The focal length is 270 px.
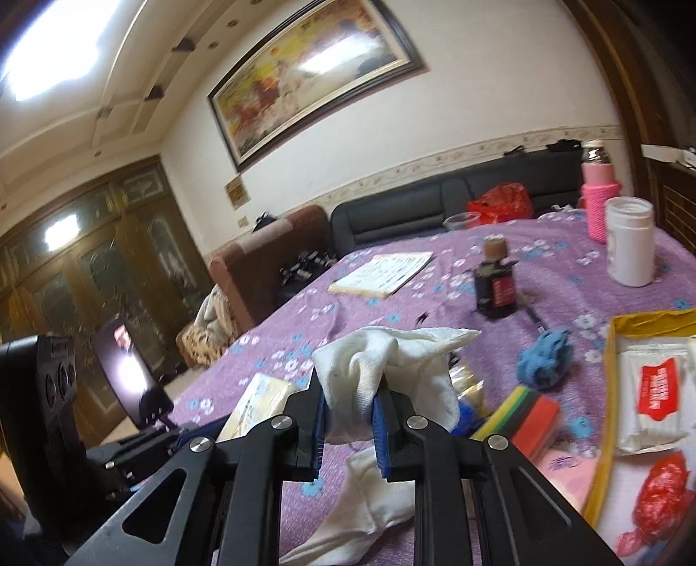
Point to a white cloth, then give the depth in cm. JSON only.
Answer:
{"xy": [383, 370], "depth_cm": 10.1}

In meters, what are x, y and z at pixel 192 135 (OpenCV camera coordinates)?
(-1.697, -1.869, 2.229)

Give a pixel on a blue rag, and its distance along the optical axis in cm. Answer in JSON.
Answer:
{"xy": [544, 357], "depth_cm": 17.4}

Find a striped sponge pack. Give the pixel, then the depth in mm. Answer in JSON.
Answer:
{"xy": [522, 414], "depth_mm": 139}

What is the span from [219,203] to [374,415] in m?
3.033

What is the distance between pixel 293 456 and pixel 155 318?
3349 millimetres

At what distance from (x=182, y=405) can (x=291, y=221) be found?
153.1cm

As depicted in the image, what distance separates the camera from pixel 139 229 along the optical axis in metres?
2.421

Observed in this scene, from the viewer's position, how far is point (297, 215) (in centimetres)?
181.1

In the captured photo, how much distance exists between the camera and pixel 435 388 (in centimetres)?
11.2

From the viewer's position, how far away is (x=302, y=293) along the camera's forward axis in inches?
26.40

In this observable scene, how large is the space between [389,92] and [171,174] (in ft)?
9.705

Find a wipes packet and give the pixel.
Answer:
[653, 396]

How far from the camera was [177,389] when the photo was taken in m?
2.168

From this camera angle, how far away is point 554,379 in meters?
0.168

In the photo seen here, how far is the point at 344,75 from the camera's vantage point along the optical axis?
134.8cm

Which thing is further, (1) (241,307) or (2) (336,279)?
(1) (241,307)

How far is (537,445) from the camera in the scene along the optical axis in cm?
11.6

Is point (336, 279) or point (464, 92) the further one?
point (464, 92)

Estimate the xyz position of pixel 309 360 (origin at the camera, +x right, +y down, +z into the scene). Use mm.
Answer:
(-48, 85, 375)

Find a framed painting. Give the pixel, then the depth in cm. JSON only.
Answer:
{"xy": [313, 74], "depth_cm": 142.1}

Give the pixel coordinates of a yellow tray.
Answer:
[609,392]

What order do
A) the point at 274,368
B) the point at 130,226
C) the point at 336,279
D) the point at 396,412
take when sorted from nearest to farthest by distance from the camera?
the point at 396,412 → the point at 274,368 → the point at 336,279 → the point at 130,226
